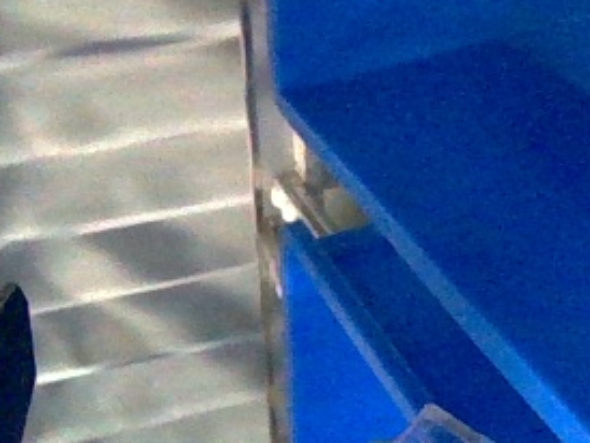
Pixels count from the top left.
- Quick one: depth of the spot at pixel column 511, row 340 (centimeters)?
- I'd estimate 35.4 cm.
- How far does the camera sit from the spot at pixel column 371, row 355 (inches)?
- Its depth is about 20.8 in.
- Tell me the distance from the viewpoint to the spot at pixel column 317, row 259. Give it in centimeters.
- Around 59.8 cm.
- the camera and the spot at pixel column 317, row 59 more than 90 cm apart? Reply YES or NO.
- NO
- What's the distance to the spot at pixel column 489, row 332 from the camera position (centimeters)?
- Roughly 36.4 cm.
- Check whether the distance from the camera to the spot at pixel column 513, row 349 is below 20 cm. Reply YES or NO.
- NO
